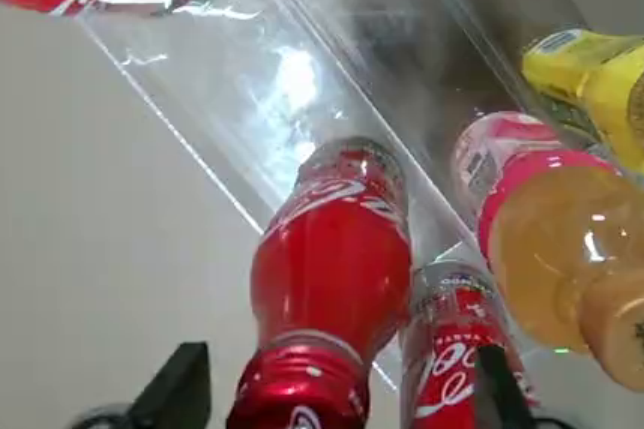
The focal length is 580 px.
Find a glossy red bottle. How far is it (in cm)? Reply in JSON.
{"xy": [334, 260], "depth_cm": 15.8}
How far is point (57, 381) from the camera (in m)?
0.49
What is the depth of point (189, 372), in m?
0.13
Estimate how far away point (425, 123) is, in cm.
43.4
